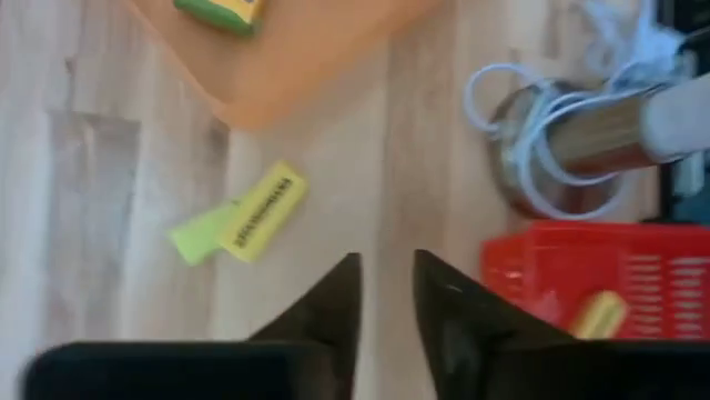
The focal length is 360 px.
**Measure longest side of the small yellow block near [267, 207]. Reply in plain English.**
I make the small yellow block near [267, 207] about 2.1 in.

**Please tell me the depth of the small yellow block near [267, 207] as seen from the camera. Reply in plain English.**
Approximately 7.4 in.

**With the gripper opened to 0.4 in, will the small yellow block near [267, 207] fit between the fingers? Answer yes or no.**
no

